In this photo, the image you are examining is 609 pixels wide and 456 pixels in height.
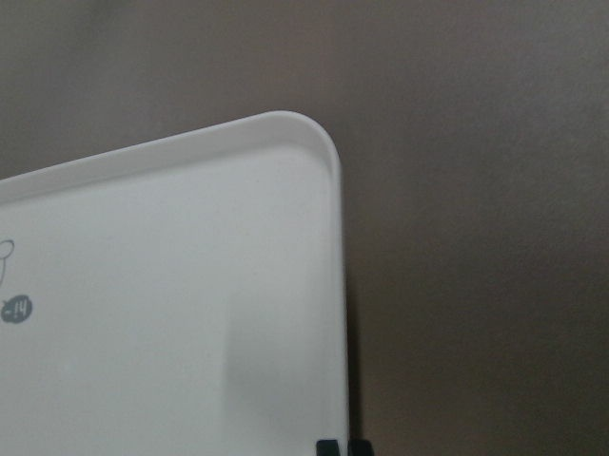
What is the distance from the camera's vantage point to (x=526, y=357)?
0.659ft

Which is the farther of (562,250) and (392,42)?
(392,42)

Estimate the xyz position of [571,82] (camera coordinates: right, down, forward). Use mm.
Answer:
(137, -75, 226)

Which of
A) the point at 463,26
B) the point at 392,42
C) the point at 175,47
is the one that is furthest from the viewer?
the point at 175,47

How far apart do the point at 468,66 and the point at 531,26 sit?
3.8cm

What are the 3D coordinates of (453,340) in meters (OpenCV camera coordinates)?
(0.073, 0.056, 0.217)

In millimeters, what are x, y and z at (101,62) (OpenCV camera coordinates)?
(-203, -163, 436)

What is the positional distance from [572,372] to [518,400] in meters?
0.026

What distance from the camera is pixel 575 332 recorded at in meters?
0.195

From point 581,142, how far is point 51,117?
1.523 feet

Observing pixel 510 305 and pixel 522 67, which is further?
pixel 522 67

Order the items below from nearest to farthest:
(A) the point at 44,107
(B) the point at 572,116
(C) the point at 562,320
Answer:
(C) the point at 562,320
(B) the point at 572,116
(A) the point at 44,107

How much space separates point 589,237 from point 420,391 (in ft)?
0.354

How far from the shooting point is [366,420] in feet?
0.737

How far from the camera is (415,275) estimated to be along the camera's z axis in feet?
0.769

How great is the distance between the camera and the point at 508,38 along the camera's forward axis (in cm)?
24.8

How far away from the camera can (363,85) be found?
0.284 m

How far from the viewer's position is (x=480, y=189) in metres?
0.232

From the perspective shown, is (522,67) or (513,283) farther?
(522,67)

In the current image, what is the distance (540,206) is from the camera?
0.708ft

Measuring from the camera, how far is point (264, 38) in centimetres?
34.0

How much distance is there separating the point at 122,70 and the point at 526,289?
388 millimetres

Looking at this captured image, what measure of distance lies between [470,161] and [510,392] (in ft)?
0.387
